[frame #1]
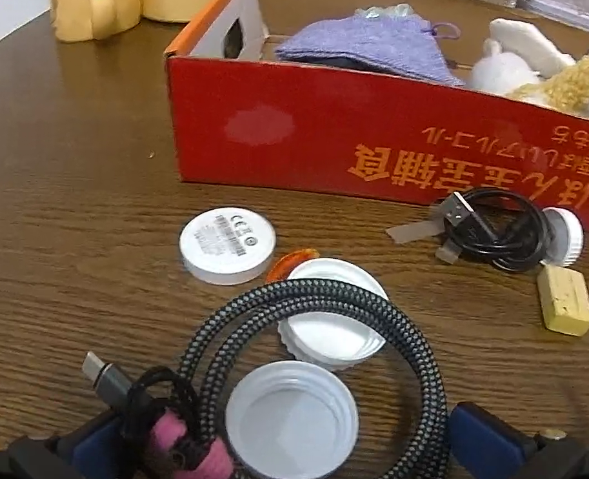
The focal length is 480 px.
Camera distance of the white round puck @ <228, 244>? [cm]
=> 20
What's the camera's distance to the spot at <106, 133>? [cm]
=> 29
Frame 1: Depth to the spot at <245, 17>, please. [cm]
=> 34
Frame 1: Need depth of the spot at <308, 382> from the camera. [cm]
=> 15
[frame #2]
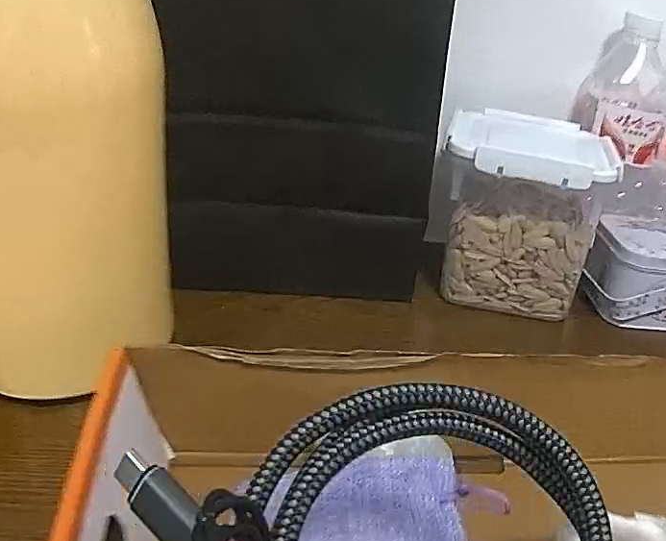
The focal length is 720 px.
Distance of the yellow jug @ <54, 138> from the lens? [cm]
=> 34
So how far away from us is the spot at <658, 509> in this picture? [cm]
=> 33
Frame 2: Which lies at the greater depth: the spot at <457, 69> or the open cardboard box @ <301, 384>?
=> spot at <457, 69>
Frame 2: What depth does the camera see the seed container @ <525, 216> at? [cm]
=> 47
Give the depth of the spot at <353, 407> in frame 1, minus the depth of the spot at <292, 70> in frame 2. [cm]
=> -32
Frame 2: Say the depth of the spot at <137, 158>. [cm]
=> 38
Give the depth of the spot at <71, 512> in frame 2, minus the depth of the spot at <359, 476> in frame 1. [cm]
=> 8
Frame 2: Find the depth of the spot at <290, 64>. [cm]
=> 46
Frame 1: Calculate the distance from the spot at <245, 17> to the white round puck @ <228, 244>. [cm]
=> 22
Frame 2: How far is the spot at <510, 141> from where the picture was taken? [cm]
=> 48
